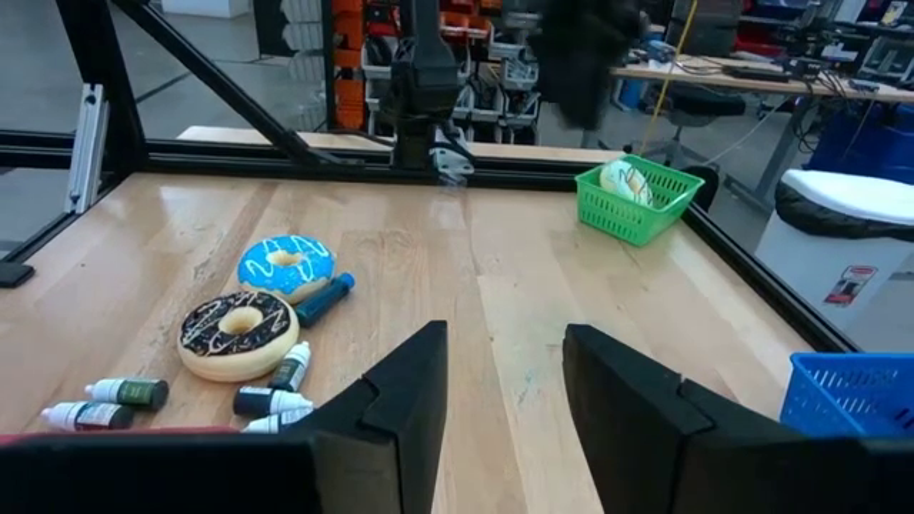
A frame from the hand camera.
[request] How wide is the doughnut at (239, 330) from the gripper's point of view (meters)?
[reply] 0.080 meters
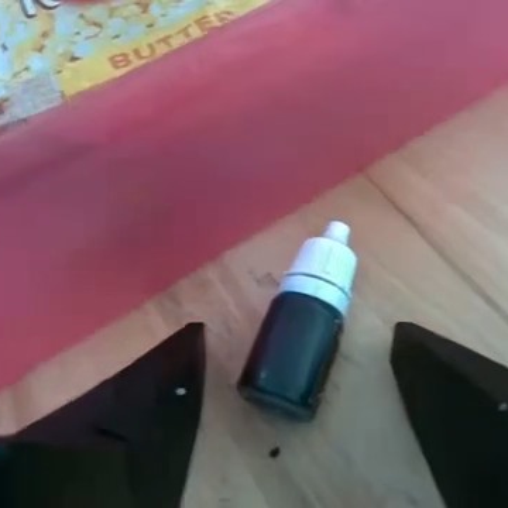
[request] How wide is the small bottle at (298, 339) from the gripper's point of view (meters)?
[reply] 0.017 meters
